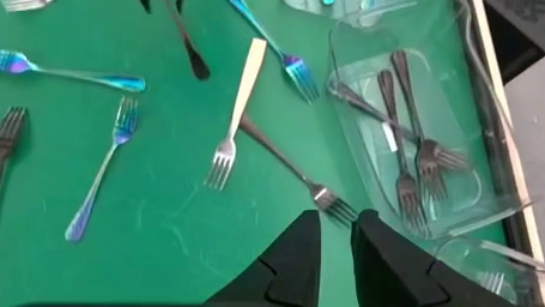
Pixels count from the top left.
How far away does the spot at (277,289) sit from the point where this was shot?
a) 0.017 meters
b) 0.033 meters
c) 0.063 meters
c

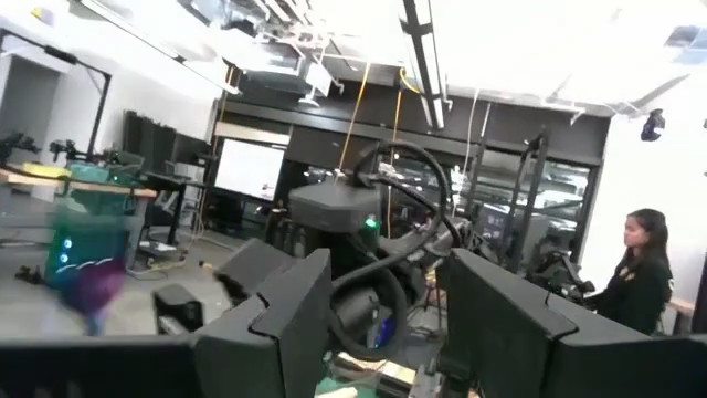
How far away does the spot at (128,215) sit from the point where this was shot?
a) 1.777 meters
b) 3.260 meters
b

